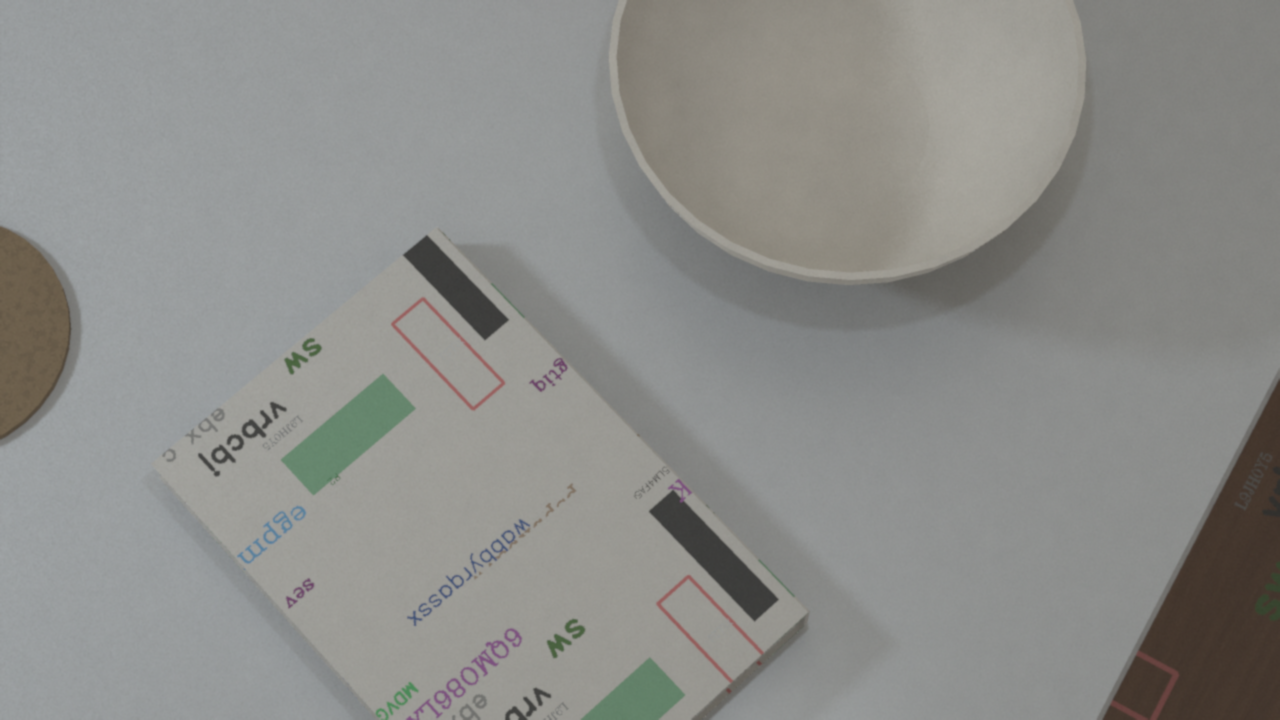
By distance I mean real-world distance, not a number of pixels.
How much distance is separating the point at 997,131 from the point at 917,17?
0.063 meters

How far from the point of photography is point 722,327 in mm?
1070

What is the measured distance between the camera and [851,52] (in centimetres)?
110.7

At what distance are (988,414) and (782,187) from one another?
0.410ft

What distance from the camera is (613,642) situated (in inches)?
39.63

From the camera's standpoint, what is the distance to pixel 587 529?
1022 mm

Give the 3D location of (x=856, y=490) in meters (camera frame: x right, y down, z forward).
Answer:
(0.085, 0.051, 1.046)

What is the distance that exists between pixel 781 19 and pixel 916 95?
0.064 metres

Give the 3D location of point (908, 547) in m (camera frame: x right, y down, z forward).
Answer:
(0.104, 0.073, 1.038)

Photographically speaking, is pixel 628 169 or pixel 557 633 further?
pixel 628 169

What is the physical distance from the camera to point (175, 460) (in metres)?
1.032

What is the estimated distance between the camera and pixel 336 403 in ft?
3.411

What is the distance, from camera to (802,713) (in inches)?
40.01

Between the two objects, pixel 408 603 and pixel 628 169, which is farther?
pixel 628 169

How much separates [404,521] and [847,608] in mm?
174

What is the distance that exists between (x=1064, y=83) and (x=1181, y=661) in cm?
89.3

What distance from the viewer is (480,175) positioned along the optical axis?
1.093 metres

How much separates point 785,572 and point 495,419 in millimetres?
127

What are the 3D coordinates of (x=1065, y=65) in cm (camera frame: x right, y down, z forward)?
(16.7, -11.6, 105.0)

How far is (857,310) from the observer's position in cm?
107.2

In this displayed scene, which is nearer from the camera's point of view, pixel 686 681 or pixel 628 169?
pixel 686 681
